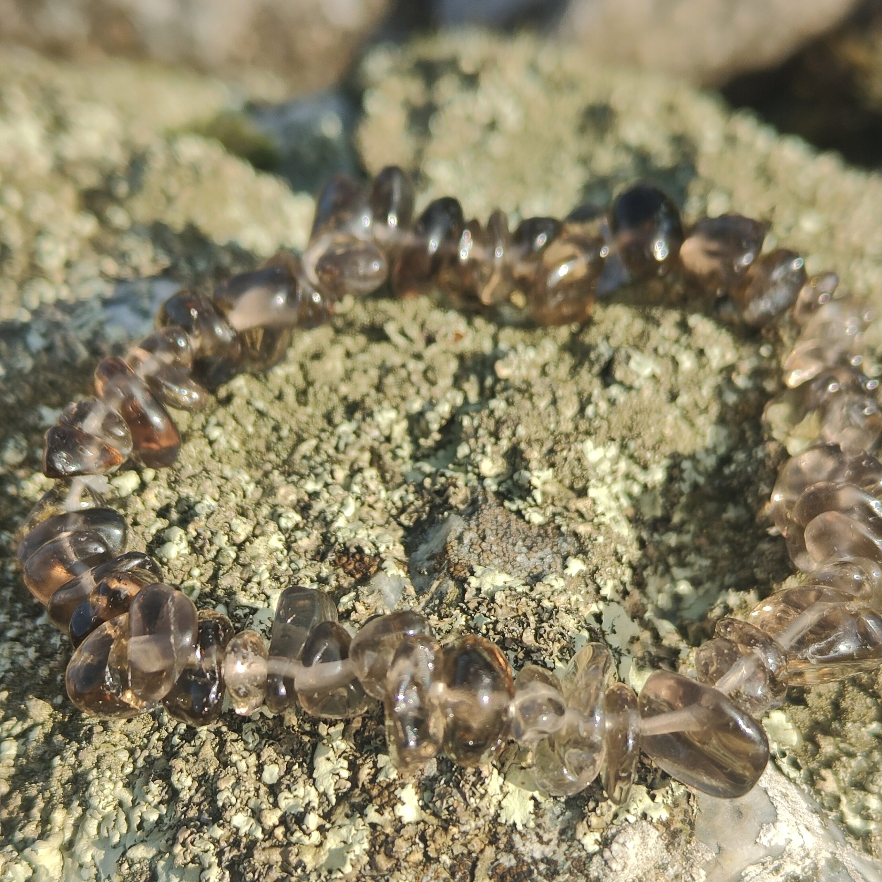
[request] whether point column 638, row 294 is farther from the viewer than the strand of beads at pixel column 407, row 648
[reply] Yes
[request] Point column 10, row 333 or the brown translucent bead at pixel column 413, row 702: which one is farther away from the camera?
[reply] Point column 10, row 333
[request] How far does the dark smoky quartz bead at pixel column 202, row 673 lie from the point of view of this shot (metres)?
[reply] 0.101 m
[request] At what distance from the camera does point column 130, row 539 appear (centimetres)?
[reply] 11.2 cm
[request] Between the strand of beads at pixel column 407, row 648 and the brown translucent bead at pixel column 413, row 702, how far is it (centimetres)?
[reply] 0.4 cm
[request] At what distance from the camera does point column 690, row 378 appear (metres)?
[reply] 0.121 m
